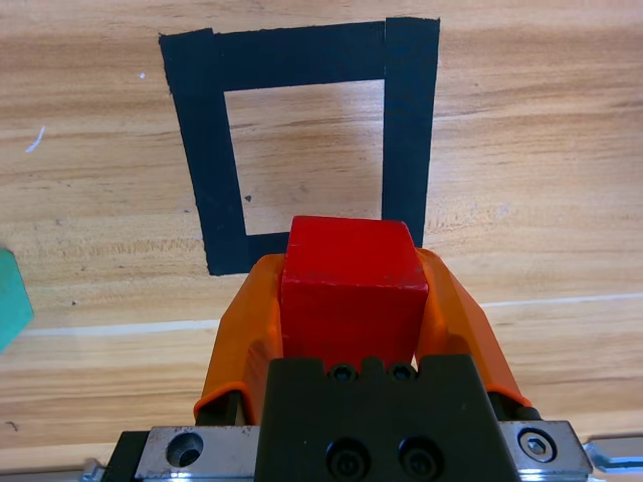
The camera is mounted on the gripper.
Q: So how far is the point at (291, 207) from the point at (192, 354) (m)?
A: 0.103 metres
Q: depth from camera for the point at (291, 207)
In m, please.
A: 0.176 metres
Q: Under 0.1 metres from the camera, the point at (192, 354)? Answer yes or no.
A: No
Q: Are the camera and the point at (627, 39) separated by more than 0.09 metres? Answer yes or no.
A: Yes
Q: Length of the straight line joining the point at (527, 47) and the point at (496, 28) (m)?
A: 0.015 metres
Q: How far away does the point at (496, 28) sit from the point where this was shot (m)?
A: 0.144 metres
